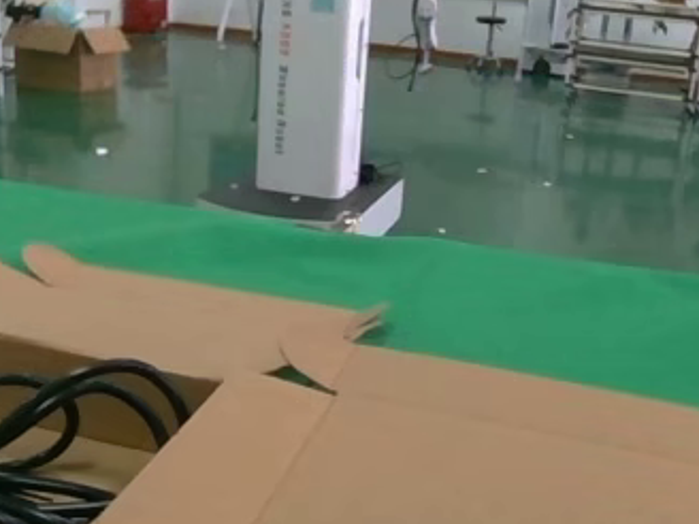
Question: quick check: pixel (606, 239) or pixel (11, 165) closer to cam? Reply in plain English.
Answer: Pixel (606, 239) is closer.

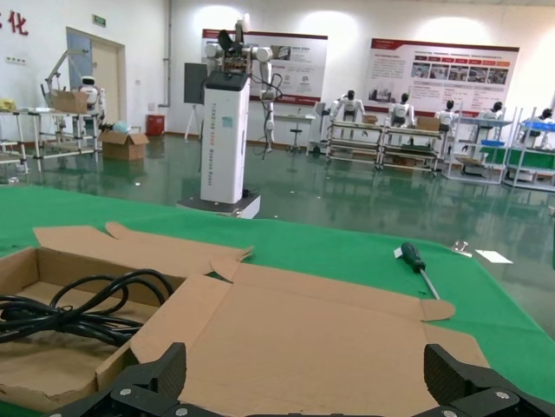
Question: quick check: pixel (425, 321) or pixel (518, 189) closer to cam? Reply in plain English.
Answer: Pixel (425, 321) is closer.

